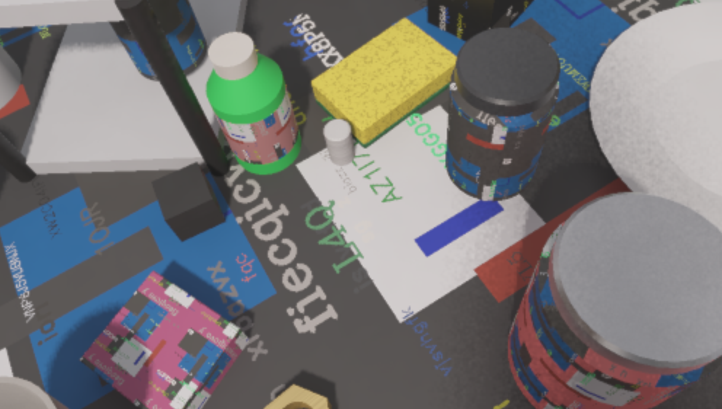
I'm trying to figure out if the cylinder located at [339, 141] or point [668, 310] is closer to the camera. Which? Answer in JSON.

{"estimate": "point [668, 310]"}

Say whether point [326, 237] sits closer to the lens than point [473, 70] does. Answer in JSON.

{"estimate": false}

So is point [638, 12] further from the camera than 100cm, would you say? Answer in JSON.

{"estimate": false}

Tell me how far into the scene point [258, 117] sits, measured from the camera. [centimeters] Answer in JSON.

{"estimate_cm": 41.1}

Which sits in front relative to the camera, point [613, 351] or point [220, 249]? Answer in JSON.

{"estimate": "point [613, 351]"}

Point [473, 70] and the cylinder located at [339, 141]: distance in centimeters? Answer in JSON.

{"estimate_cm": 12.3}

